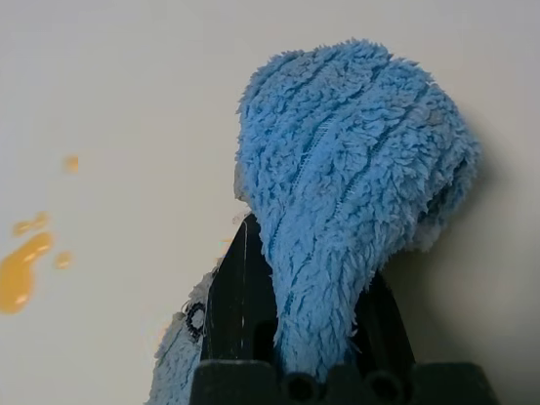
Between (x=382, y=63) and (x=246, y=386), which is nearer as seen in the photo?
(x=246, y=386)

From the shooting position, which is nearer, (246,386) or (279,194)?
(246,386)

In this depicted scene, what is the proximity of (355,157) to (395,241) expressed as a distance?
22 millimetres

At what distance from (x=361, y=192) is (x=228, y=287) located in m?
0.037

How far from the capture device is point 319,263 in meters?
0.081

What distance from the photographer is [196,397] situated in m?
0.058

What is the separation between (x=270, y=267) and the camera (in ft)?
0.296

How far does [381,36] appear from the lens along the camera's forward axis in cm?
14.6

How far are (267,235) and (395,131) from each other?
39 mm

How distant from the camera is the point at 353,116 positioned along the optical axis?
93mm

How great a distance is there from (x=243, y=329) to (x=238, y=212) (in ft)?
0.230

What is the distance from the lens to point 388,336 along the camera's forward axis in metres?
0.081

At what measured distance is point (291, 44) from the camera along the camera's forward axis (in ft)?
0.545

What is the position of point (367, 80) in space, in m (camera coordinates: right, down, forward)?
(0.025, -0.031, 0.098)

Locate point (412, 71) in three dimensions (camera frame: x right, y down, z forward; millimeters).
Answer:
(37, -34, 99)

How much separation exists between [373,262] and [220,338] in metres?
0.037

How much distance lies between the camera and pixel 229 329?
81 millimetres

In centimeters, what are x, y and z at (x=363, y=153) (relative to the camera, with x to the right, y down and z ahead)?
(2.1, -1.1, 8.8)

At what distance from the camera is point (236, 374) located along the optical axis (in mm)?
62
